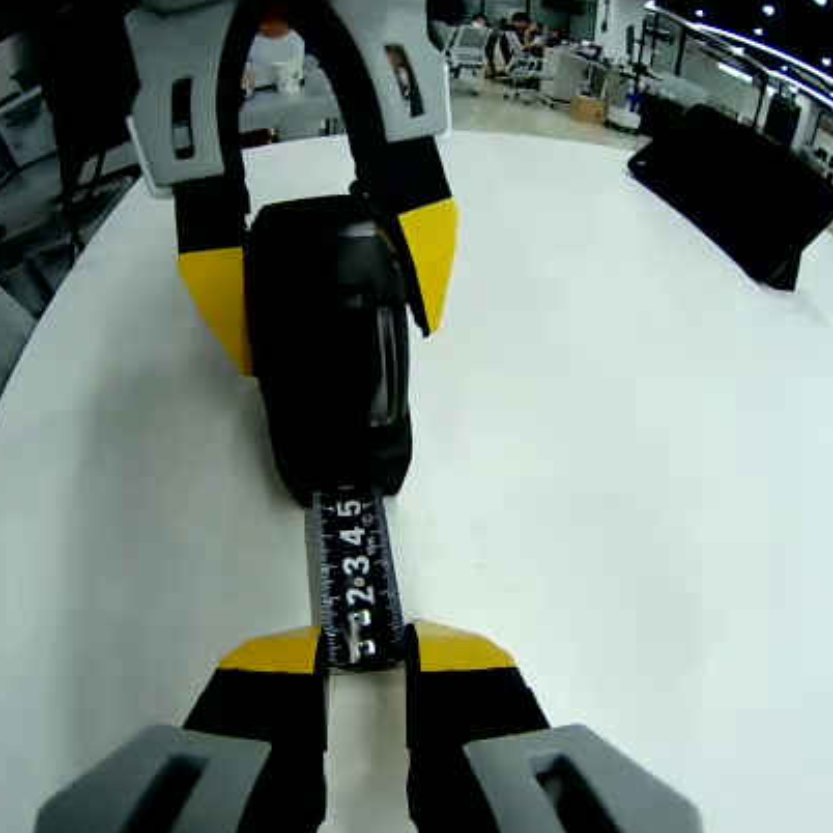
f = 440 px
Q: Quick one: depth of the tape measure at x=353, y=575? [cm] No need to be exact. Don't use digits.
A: twelve centimetres
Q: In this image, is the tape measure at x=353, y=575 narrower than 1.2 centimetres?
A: no
